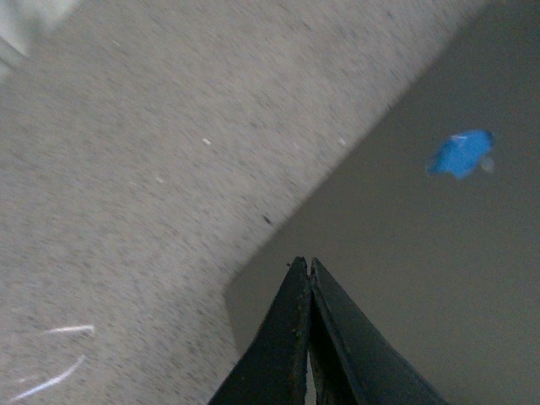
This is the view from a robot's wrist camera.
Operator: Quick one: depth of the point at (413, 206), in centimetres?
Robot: The point at (413, 206) sits about 23.0 cm away.
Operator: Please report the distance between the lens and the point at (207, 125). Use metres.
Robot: Maybe 0.295 m.
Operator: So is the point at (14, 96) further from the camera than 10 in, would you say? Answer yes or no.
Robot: yes
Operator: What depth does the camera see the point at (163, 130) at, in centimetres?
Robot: Its depth is about 30.5 cm.
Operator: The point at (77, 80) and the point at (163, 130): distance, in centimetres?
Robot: 12.7 cm or so.
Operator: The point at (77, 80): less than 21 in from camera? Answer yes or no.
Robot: yes
